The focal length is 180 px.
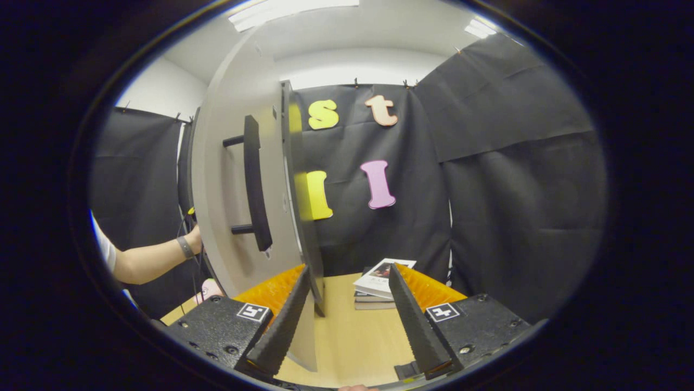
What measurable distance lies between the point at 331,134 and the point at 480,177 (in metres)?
0.863

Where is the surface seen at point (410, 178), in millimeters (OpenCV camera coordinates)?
(355, -134, 934)

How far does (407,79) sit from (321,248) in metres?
1.484

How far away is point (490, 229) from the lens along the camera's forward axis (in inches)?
26.30

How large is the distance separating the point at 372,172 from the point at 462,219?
2.037 feet

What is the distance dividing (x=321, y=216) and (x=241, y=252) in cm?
77.7

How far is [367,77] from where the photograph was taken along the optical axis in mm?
979

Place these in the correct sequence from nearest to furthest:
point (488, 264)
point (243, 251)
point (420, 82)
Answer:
point (243, 251) → point (488, 264) → point (420, 82)

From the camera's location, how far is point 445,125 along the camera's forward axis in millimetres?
809

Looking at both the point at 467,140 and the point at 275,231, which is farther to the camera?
the point at 467,140

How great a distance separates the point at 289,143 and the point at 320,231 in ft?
1.995

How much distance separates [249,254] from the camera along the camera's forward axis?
15.7 cm

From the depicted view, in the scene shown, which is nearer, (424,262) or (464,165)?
(464,165)

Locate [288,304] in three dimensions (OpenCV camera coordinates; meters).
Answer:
(-0.036, 0.072, 0.083)

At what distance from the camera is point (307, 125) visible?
0.926 metres

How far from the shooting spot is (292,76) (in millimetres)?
975

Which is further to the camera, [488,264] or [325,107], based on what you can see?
[325,107]

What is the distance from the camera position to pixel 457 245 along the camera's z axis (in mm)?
908

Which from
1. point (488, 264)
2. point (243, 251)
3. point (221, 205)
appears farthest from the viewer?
point (488, 264)

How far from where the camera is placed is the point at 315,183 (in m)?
0.922

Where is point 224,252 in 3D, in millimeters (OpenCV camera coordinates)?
(-102, 49, 110)

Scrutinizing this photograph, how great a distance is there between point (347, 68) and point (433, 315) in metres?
1.536

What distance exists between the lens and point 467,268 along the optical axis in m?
0.825
